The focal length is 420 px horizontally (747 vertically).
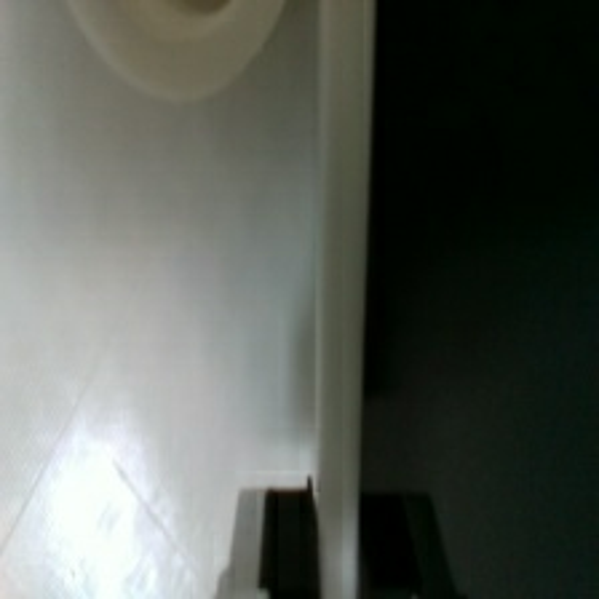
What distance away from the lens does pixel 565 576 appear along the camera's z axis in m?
0.12
